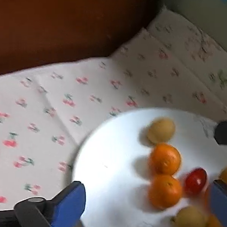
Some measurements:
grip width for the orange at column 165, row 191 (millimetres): 28
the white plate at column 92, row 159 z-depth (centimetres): 25.4
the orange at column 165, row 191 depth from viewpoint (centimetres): 23.0
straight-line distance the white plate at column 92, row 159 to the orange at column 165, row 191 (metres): 0.074
